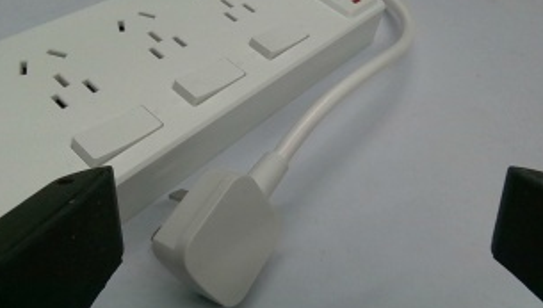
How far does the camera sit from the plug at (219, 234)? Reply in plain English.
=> 116 millimetres or so.
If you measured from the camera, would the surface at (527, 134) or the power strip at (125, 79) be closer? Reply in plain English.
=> The power strip at (125, 79) is closer.
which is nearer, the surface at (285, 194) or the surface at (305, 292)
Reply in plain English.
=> The surface at (305, 292) is closest.
